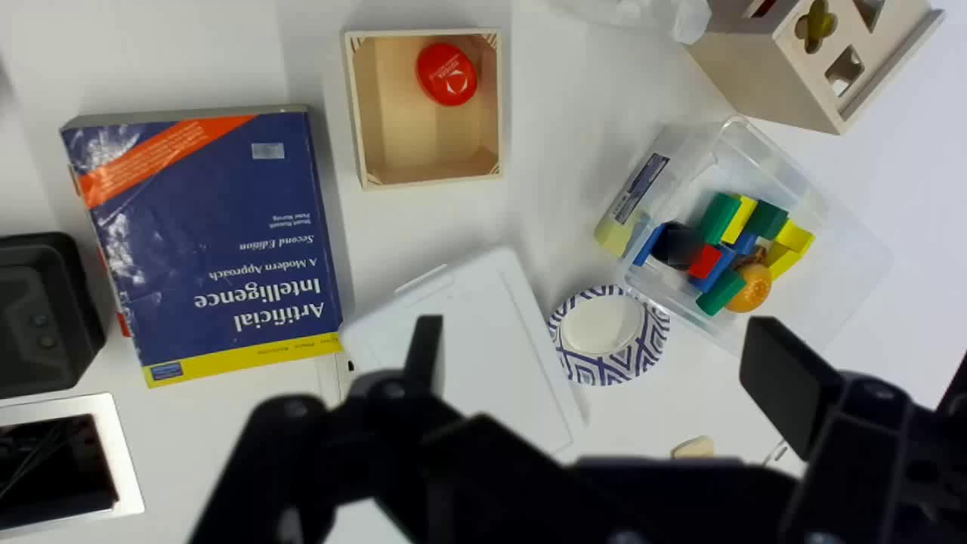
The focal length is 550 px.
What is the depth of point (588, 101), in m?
0.585
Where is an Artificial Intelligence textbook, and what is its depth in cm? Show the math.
Pixel: (208, 249)
Opposite edges: (186, 110), (229, 371)
Span in pixels = √((229 − 186)² + (371 − 110)²) = 265 px
Actual span ≈ 24.4 cm
Depth = focal length × actual span ÷ span in pixels = 550 × 24.4 ÷ 265 = 50.6 cm
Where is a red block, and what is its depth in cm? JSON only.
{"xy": [705, 261], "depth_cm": 67.9}
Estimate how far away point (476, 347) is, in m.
0.618
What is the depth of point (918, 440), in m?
0.111
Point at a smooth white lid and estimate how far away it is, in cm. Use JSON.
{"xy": [483, 341], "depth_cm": 61.7}
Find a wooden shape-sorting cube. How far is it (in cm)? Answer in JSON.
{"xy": [793, 84], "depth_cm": 50.9}
